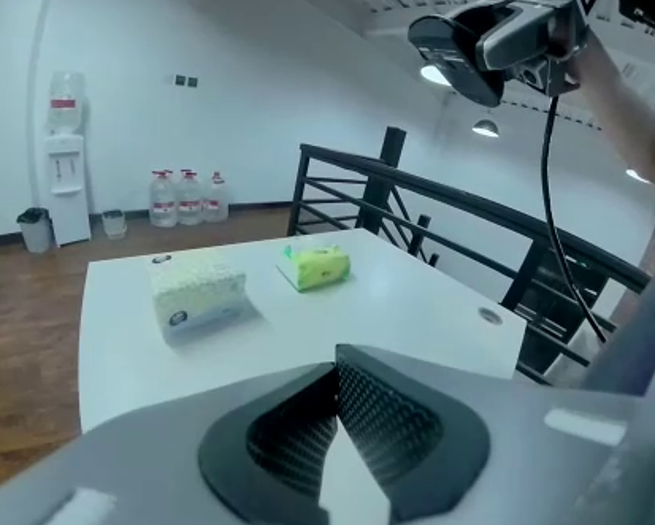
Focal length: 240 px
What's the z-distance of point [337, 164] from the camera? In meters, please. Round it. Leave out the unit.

1.38

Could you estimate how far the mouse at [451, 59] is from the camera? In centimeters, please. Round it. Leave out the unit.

15

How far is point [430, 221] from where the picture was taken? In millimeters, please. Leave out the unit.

3972

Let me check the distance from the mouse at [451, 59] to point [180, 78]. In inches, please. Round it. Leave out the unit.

100

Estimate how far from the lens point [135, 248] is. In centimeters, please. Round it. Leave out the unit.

165

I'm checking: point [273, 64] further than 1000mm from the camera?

yes

